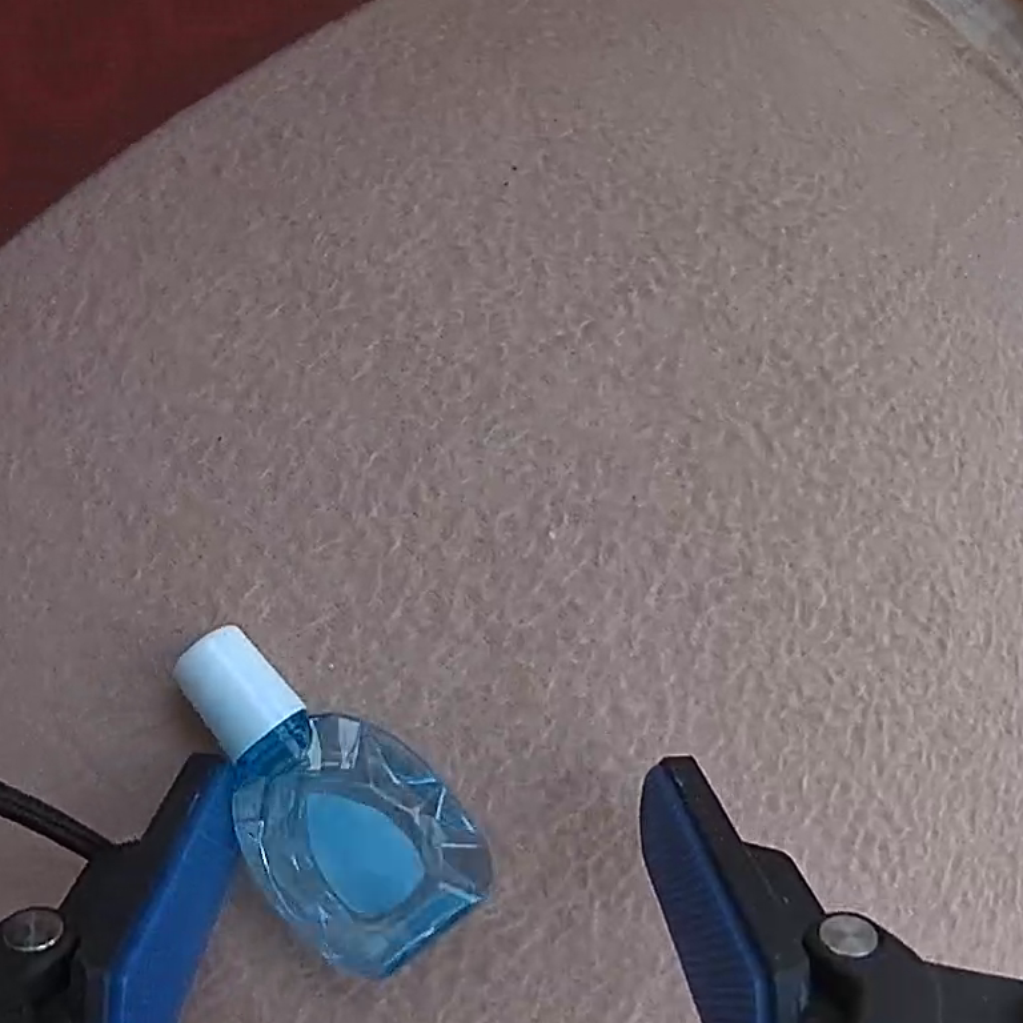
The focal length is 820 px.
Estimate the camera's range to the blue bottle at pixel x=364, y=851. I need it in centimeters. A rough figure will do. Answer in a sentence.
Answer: The blue bottle at pixel x=364, y=851 appears at a camera distance of 11 cm.
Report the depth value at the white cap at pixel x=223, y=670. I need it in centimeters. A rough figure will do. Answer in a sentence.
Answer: The range from the camera to the white cap at pixel x=223, y=670 is 12 cm.
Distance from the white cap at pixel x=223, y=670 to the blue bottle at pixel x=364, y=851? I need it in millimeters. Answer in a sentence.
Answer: The direct distance between the blue bottle at pixel x=364, y=851 and the white cap at pixel x=223, y=670 works out to 33 mm.
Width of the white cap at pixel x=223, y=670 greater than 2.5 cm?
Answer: no
